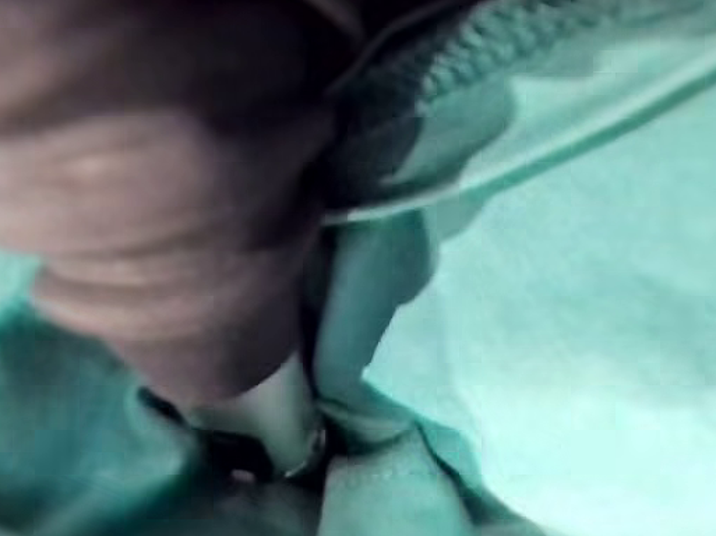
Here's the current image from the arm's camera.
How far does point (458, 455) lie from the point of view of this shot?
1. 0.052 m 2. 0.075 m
2. 0.075 m
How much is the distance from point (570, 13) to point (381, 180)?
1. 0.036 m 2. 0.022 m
1. 0.036 m
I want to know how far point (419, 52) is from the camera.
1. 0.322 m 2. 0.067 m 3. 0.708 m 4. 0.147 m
2. 0.067 m
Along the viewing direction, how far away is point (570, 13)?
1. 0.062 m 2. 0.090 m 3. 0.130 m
1. 0.062 m
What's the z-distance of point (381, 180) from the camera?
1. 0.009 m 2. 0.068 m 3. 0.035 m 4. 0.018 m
2. 0.068 m
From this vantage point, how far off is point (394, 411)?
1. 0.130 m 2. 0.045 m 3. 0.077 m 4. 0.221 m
3. 0.077 m
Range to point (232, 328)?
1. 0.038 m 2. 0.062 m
2. 0.062 m
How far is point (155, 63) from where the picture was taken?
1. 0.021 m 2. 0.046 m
2. 0.046 m
